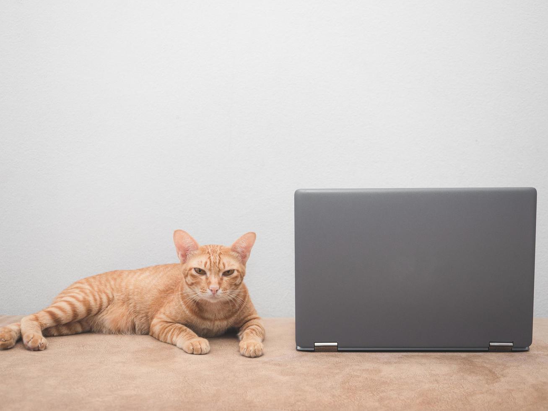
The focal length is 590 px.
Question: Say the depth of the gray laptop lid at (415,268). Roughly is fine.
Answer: 79 centimeters

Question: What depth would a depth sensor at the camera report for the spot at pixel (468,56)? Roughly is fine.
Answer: 100 centimeters

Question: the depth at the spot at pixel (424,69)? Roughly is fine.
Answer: 100 centimeters

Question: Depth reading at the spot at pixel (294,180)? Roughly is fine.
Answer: 102 centimeters

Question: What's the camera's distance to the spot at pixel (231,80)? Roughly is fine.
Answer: 101 centimeters

